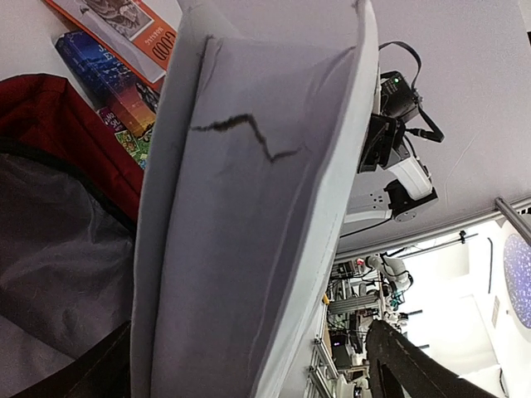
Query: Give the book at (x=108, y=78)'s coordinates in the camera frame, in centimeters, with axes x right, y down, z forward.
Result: (-22.2, -17.1, 35.4)
